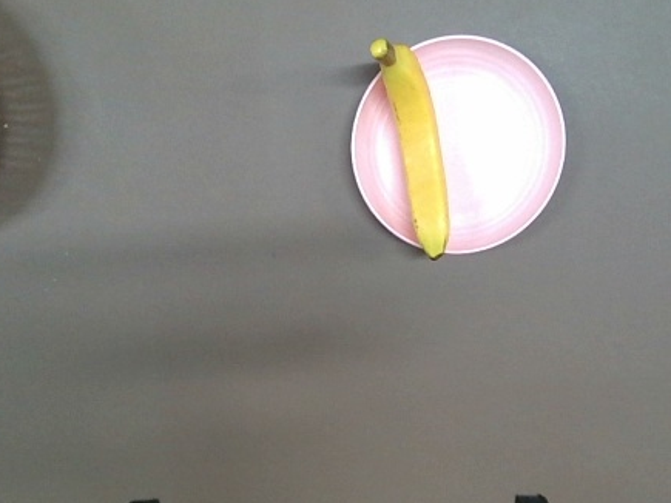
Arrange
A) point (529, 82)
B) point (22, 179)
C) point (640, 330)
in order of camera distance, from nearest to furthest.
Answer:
point (529, 82), point (640, 330), point (22, 179)

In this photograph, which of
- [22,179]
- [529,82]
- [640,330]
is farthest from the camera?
[22,179]

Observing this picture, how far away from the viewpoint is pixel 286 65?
22.68 inches

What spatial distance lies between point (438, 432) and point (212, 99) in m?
0.409

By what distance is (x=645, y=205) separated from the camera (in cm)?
56.1

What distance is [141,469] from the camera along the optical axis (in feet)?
2.186

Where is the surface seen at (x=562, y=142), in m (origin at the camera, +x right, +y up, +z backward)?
(0.210, 0.101, -0.546)

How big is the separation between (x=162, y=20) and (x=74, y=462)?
1.568ft

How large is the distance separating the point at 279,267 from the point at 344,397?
0.504 feet

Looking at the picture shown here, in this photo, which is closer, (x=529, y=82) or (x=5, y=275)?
(x=529, y=82)

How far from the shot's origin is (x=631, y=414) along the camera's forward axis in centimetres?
59.8

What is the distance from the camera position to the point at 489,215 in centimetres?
56.9

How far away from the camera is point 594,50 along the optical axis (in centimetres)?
54.4

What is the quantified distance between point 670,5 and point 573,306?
0.290 m

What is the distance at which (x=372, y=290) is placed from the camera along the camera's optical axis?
0.604 metres

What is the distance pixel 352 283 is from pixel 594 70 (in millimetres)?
305

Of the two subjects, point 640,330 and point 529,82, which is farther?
point 640,330

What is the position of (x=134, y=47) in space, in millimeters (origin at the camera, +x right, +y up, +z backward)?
(-188, 192, -587)

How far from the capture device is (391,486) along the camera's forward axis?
0.640m

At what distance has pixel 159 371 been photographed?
2.109 ft

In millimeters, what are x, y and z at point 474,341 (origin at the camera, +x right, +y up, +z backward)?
(143, -93, -602)

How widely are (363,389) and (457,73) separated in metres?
0.328
